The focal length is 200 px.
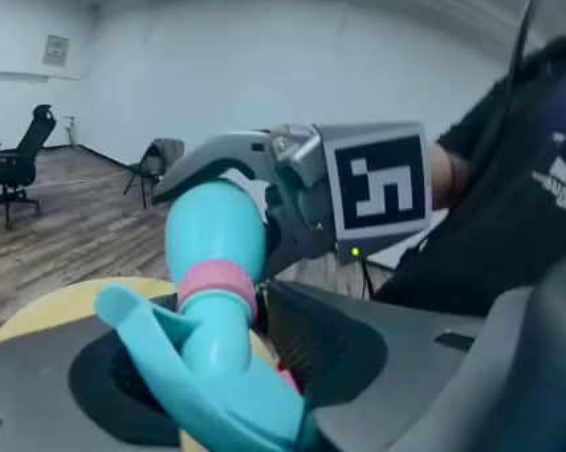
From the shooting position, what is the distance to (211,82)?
7.003 ft

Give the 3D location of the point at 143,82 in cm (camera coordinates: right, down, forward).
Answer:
(-219.1, -231.9, 219.9)

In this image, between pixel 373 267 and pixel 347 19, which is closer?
pixel 347 19

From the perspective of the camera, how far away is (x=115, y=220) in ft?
5.676

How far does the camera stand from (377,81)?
75.59 inches

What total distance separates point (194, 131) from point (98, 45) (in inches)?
133.61

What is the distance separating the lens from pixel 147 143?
2.599 meters

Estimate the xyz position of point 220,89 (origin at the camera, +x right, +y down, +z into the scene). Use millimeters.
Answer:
(-754, -1801, 2161)

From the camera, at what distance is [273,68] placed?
1995 millimetres

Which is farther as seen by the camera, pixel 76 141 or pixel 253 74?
pixel 76 141

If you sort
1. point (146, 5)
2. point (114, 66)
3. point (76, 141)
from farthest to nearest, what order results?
point (76, 141) → point (114, 66) → point (146, 5)

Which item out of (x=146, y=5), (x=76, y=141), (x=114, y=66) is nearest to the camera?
(x=146, y=5)

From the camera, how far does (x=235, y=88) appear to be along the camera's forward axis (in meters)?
2.138

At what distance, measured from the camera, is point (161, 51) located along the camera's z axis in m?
1.972

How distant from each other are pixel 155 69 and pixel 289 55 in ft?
7.058

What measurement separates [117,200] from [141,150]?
121.0 cm

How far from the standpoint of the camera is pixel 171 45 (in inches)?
76.22

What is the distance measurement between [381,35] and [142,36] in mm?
3696

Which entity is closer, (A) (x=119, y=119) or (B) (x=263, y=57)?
(B) (x=263, y=57)

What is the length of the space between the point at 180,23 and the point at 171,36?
0.260 m

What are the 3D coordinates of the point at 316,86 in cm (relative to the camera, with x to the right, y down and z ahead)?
(46.7, -158.6, 203.8)

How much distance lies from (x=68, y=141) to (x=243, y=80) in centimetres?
445.4

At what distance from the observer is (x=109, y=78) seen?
2.197m
